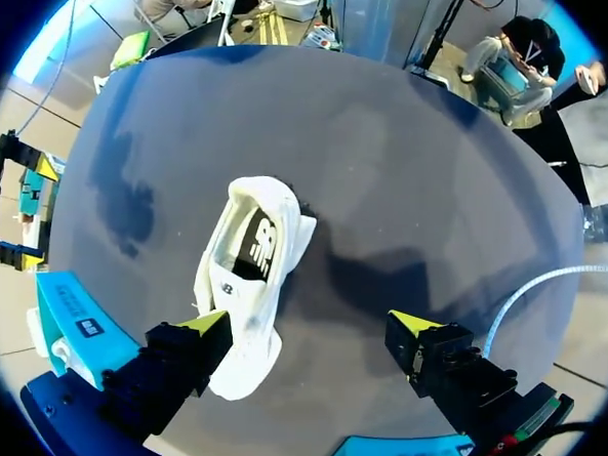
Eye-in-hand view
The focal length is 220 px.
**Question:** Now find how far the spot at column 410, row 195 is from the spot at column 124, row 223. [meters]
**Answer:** 0.489 meters

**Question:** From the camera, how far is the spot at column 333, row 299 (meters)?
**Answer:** 0.263 meters

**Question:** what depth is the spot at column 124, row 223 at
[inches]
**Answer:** 12.1 inches

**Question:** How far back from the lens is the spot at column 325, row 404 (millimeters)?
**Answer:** 246 millimeters

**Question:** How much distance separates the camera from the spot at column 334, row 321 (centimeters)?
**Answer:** 26.0 centimeters

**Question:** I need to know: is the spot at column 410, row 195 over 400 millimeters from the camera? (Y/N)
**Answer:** N

